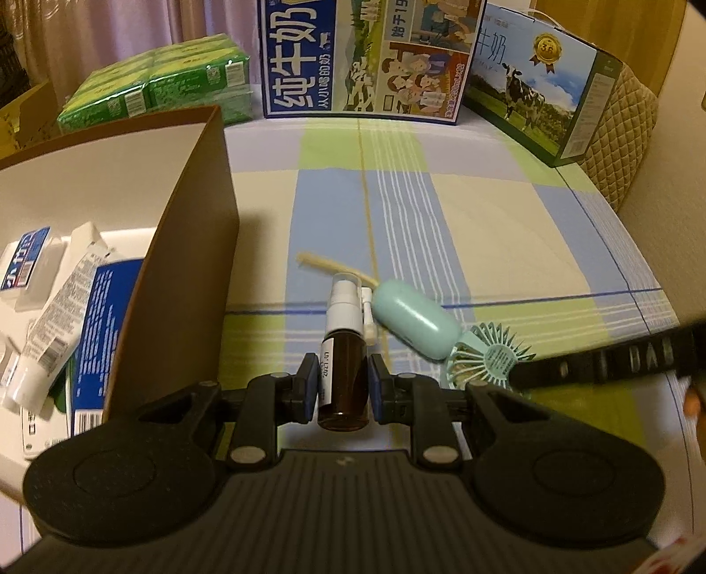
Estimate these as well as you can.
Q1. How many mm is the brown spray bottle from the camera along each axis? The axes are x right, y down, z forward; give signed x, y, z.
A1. (-1, 42, 143)

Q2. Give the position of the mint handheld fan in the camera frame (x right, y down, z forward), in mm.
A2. (47, 30, 219)

